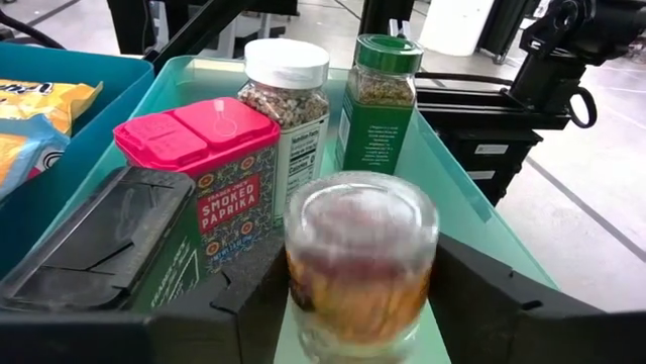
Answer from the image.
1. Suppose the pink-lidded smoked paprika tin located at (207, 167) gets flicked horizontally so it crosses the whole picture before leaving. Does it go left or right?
right
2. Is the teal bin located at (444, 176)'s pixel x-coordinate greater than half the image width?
yes
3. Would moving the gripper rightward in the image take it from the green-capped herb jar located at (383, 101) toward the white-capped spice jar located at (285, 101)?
no
